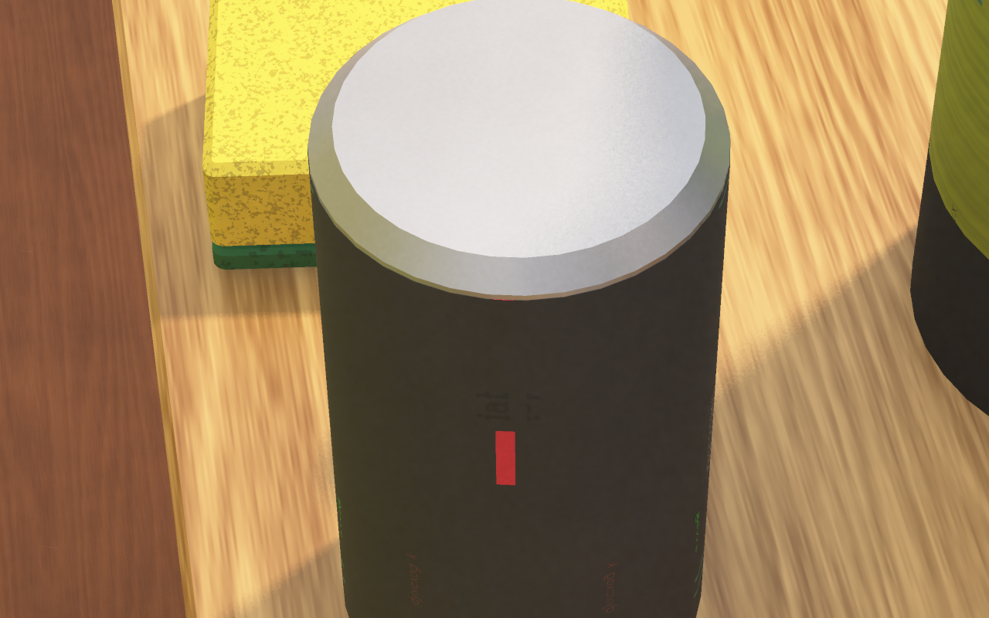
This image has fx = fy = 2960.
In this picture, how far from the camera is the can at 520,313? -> The estimated depth of the can at 520,313 from the camera is 442 mm.
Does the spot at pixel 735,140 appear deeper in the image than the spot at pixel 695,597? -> Yes.
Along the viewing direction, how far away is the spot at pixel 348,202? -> Measured from the camera, the spot at pixel 348,202 is 449 mm away.
